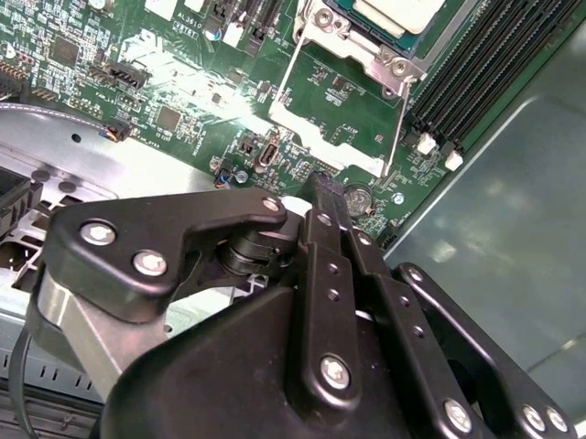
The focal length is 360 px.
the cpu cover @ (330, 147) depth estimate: 15.6 centimeters
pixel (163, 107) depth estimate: 20.0 centimeters
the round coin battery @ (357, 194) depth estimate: 22.6 centimeters
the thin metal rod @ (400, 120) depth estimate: 20.3 centimeters
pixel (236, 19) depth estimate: 16.6 centimeters
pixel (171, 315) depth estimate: 17.5 centimeters
